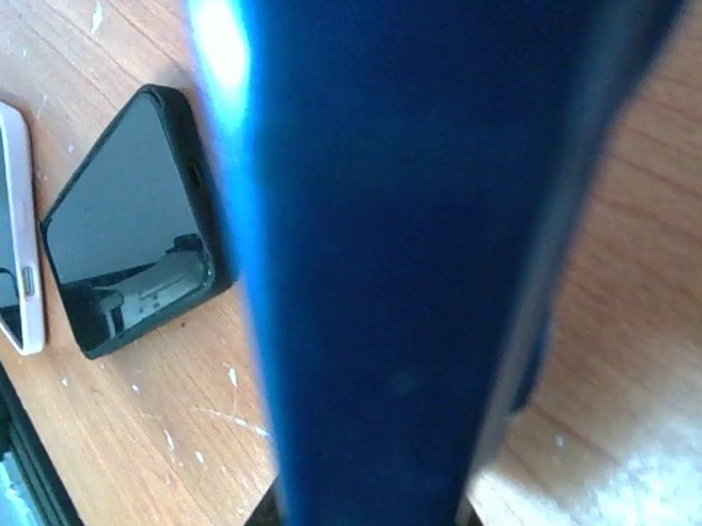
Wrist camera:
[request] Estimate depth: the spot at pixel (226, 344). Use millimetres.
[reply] Approx. 207 mm.
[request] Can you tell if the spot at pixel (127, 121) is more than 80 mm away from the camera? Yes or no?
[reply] Yes.
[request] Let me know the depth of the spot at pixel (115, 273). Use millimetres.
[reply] Approx. 237 mm.
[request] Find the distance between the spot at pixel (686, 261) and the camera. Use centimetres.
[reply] Approx. 9.5 cm.
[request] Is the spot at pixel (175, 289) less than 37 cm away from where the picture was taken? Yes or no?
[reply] Yes.
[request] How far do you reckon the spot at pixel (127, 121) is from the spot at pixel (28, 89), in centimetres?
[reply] Approx. 14.2 cm.
